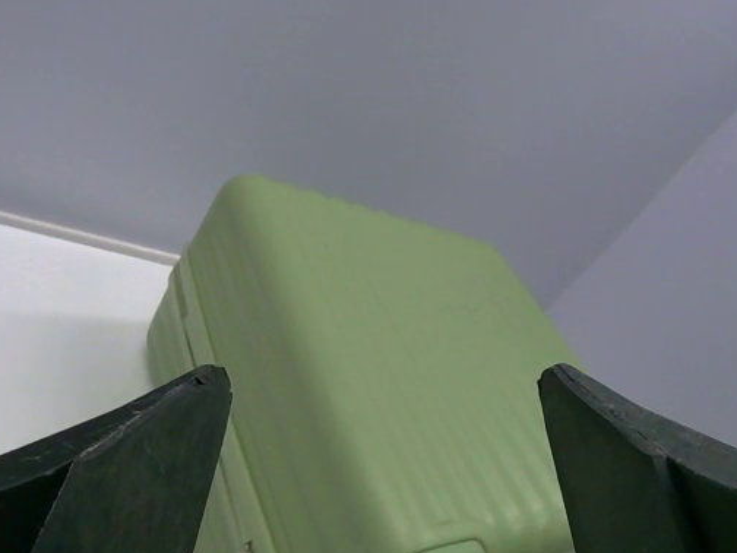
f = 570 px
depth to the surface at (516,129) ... 81.9 cm
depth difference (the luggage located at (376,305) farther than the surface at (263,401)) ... 6.5 cm
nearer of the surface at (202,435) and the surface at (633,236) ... The surface at (202,435)
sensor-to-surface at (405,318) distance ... 47.9 cm
